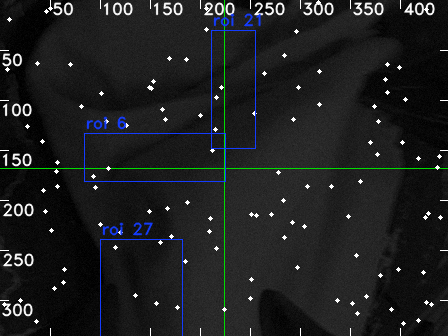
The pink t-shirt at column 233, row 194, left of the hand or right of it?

The pink t-shirt at column 233, row 194? right.

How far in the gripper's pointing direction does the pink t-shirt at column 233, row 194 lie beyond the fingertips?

The pink t-shirt at column 233, row 194 is 0.050 meters ahead.

